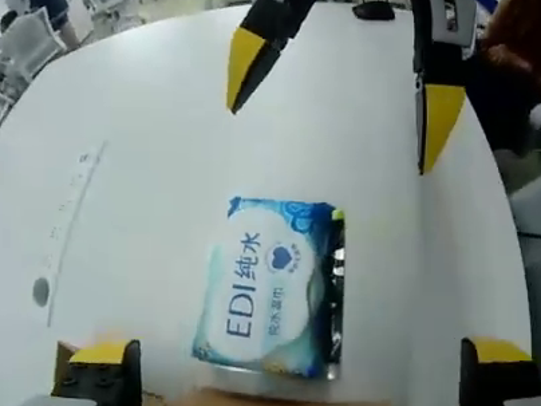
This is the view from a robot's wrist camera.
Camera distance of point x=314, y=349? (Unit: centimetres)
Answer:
Roughly 18 cm from the viewpoint.
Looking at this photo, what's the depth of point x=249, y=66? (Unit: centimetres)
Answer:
I'd estimate 14 cm.
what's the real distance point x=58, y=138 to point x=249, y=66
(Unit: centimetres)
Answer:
roughly 49 cm
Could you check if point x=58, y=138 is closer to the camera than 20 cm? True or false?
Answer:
False
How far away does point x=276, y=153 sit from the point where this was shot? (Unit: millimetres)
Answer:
Point x=276, y=153 sits about 328 mm away.
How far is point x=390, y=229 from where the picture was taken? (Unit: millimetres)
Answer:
It's roughly 265 mm from the lens.
